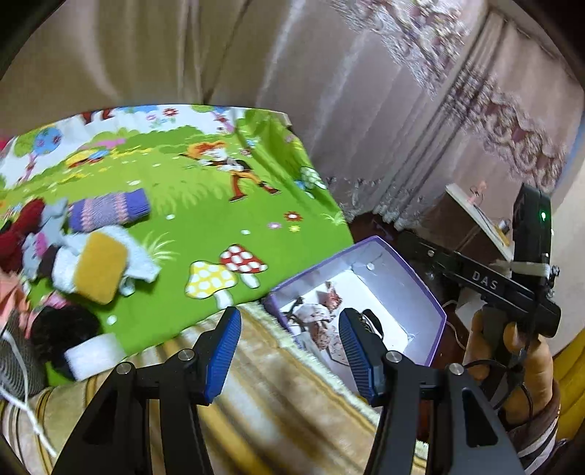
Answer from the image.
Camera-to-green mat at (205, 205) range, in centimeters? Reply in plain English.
35 centimeters, roughly.
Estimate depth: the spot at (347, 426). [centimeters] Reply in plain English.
Around 12 centimeters.
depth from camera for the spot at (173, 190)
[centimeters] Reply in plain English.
The depth is 34 centimeters.
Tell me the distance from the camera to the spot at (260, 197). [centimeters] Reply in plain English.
It's 41 centimeters away.
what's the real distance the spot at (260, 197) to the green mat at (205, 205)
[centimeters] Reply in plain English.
Close to 11 centimeters.
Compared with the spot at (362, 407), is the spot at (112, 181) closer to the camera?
no
